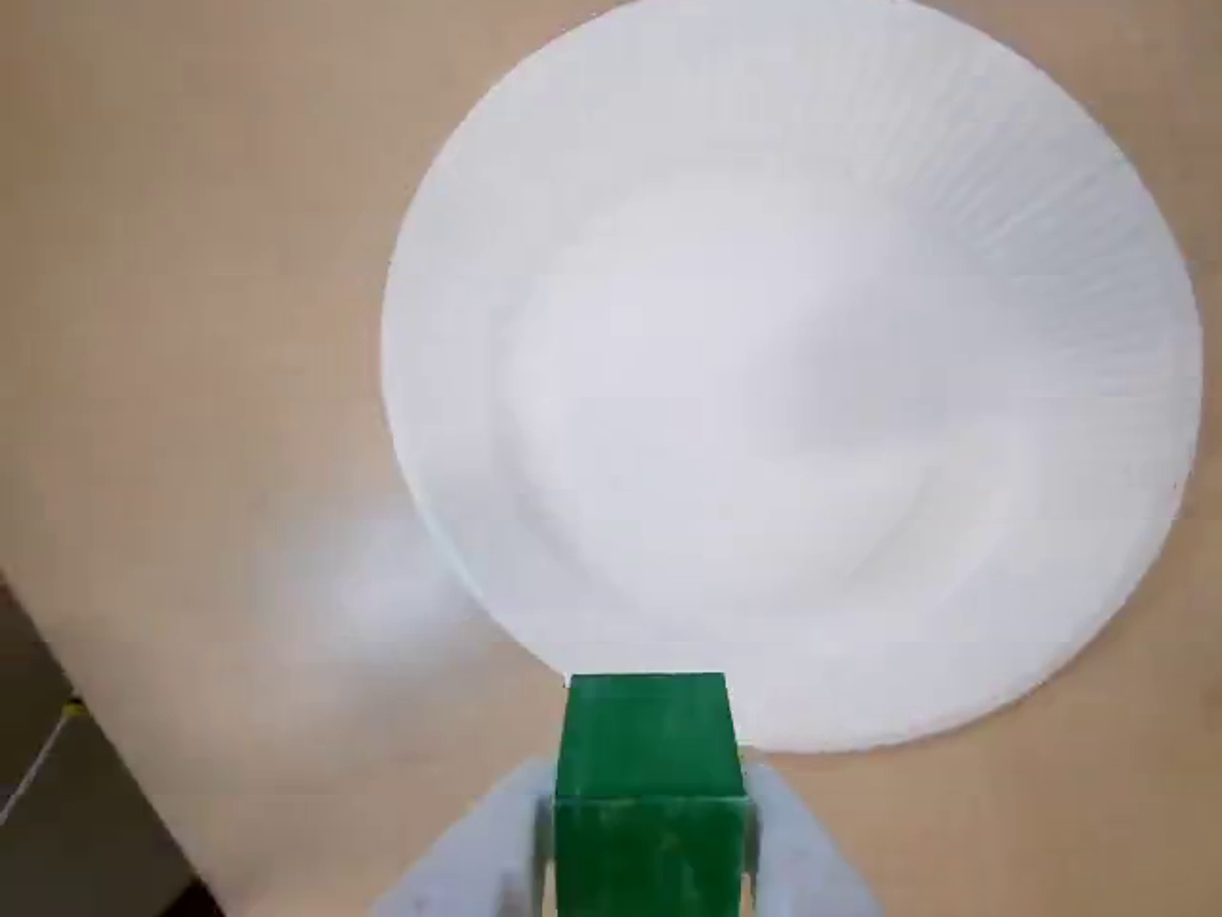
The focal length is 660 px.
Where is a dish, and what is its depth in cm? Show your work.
Pixel: (802, 363)
Edge pixels: (382, 376), (1201, 376)
Size in the image = 1201 - 382 = 819 px
True size ≈ 18.0 cm
Distance from the camera = focal length * true size / size in the image = 660 * 18.0 / 819 = 14.5 cm
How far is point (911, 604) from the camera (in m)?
0.169
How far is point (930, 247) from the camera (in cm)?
13.7
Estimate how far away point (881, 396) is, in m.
0.151
